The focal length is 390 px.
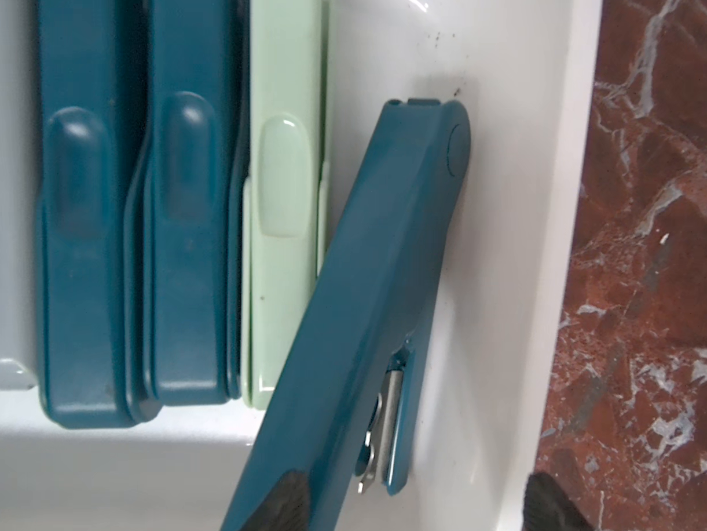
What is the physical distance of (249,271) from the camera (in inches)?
5.25

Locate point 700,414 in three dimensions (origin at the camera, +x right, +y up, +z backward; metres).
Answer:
(0.182, -0.073, -0.179)

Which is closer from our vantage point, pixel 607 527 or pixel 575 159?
pixel 575 159

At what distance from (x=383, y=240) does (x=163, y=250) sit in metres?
0.067

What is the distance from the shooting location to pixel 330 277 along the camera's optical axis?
0.121 m

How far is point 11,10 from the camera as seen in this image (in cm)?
12.2

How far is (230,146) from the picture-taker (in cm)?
12.9

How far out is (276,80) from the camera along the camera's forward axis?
12.3 cm

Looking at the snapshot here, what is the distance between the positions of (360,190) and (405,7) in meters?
0.068

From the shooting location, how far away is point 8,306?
0.132m

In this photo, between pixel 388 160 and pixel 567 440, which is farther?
pixel 567 440

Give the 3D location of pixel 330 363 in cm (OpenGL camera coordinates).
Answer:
(-0.6, -2.6, -11.1)

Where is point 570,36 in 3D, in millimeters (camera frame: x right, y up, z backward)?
(53, 52, -89)

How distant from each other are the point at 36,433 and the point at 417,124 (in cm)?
17.9

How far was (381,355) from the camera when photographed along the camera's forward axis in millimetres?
116

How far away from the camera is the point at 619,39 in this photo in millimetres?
159

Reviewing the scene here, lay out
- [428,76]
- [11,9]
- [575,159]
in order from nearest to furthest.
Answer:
1. [575,159]
2. [11,9]
3. [428,76]

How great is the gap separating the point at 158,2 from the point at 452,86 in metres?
0.097

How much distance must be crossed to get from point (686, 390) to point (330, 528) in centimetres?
19.1

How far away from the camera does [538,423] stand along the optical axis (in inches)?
3.95

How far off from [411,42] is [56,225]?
12.9 centimetres

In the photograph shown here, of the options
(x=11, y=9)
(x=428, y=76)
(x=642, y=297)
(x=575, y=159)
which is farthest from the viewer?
(x=642, y=297)

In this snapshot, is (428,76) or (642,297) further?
(642,297)
